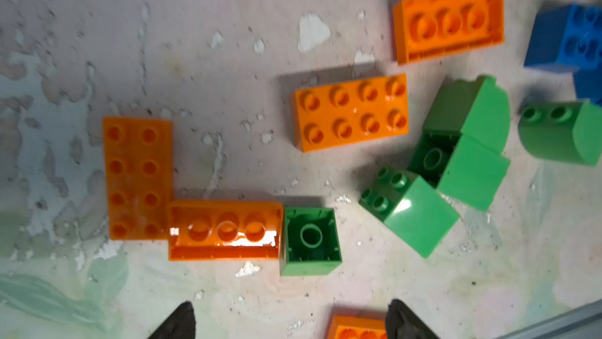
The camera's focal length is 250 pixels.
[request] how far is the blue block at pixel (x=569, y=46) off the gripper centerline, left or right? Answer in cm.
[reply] Something like 17.3 cm to the right.
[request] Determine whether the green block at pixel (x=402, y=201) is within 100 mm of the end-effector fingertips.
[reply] yes
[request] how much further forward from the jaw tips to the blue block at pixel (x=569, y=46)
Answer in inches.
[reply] It's 4.1 in.
